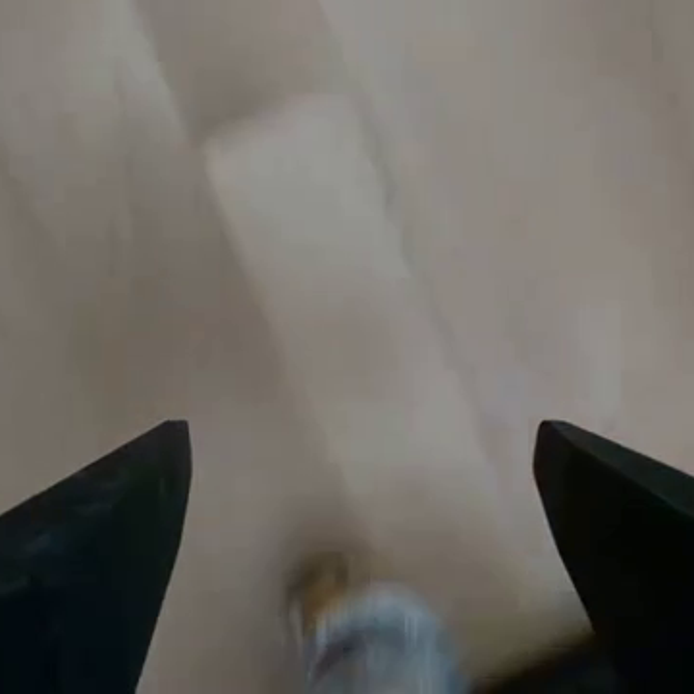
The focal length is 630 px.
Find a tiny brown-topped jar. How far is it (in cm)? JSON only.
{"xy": [359, 637], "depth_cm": 18.3}
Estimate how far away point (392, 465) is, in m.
0.191
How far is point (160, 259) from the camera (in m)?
0.179
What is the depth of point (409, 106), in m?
0.182
